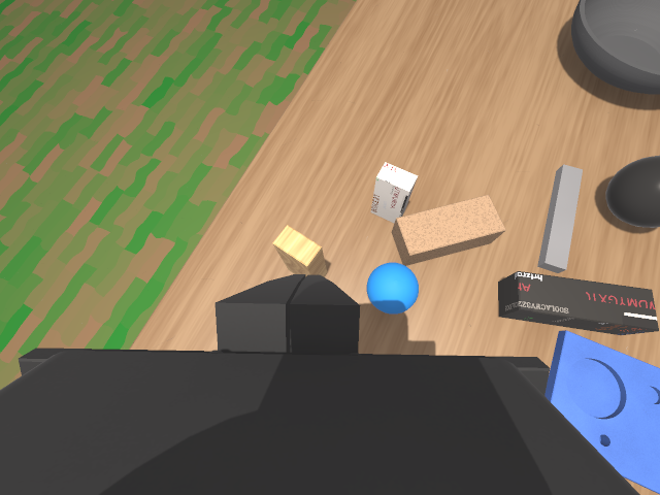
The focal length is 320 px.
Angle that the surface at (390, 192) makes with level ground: 90°
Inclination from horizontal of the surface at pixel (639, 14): 37°
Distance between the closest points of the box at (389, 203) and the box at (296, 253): 3 inches
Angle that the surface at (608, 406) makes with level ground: 1°
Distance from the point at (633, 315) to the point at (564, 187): 5 inches
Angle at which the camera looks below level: 70°
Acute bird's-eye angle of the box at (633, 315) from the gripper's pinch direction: 8°
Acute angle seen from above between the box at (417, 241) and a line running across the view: 14°
